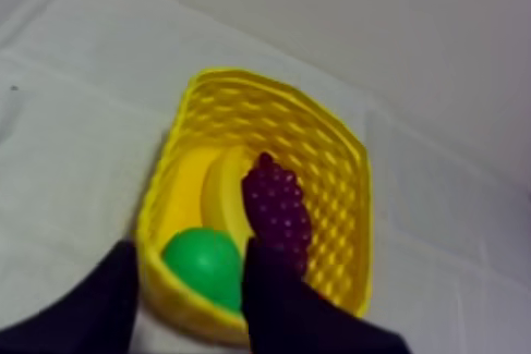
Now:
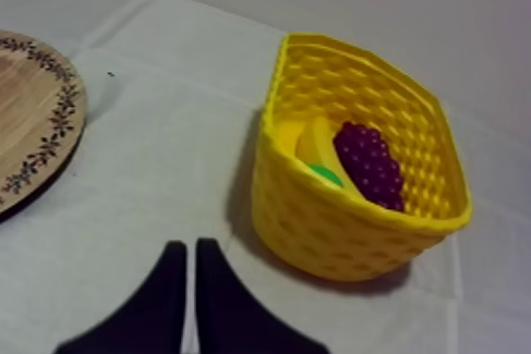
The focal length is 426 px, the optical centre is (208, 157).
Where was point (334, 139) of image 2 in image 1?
[243, 181]
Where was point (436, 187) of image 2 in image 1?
[343, 256]
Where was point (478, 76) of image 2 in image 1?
[429, 87]
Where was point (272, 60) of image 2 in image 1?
[197, 60]
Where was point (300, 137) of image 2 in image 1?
[208, 171]
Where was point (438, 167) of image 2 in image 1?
[350, 232]
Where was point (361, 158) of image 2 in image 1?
[269, 209]
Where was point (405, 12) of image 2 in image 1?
[357, 12]
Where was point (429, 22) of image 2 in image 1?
[383, 26]
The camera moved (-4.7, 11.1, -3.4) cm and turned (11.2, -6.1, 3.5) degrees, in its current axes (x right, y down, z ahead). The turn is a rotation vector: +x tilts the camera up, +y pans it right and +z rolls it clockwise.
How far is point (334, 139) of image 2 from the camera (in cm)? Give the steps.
Match in image 1: (243, 181)
Lens distortion: small
Corrected for the turn = (243, 181) rotated by (-11.2, 6.1, -3.5) degrees = (295, 264)
Shift in y = 264 - 139 = 125 px
Pixels from centre = 264 - 157 = 107 px
Depth = (focal length * move down - pixels from centre * move ahead) / shift = (426 * 11.1 - 107 * (-3.4)) / 125 = (4728.6 - (-363.8)) / 125 = 5092.4 / 125 = 40.7 cm
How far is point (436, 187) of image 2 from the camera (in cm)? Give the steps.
Match in image 1: (343, 256)
Lens distortion: too large to triangulate
Depth ~ 33.6 cm
